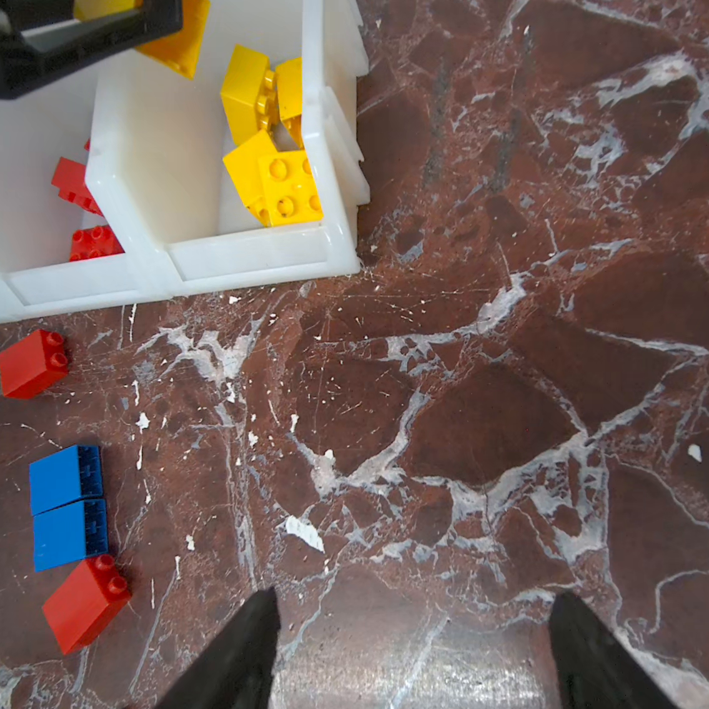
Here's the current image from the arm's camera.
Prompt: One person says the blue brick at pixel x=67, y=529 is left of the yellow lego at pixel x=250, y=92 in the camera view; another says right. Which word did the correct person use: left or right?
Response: Left

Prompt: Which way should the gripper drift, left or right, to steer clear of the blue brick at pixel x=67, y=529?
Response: Right

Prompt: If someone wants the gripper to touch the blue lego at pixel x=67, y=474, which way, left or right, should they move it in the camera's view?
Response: Left

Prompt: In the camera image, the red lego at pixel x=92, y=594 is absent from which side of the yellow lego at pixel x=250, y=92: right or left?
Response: Right

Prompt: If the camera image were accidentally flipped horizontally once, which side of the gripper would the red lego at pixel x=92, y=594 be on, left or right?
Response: Right

